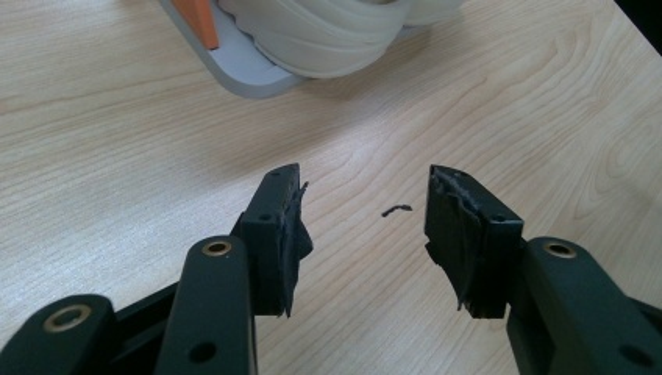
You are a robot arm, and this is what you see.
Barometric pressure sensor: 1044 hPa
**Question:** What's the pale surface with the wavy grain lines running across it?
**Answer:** A wood-grain tabletop

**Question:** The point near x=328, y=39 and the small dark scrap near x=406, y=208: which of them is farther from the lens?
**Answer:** the small dark scrap

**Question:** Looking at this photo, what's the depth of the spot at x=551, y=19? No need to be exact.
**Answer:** 36 centimetres

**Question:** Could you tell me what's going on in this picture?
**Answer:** A black two-fingered gripper with worn, torn pads is open above a light wood-grain surface, with a small dark scrap between its fingers and a cream ridged object on a grey base beyond.

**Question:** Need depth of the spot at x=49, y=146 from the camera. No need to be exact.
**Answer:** 15 centimetres

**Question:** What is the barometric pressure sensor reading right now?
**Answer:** The barometric pressure sensor reads 1044 hPa.

